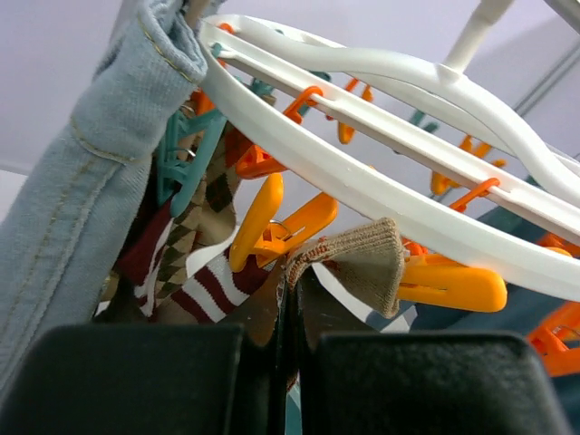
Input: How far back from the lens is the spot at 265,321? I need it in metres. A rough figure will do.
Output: 0.08
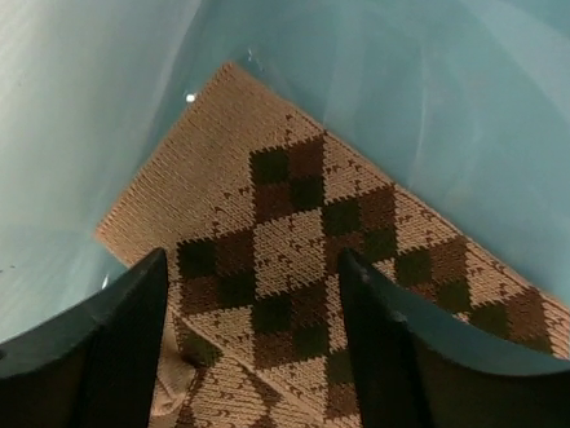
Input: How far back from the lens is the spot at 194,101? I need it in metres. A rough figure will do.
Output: 0.16
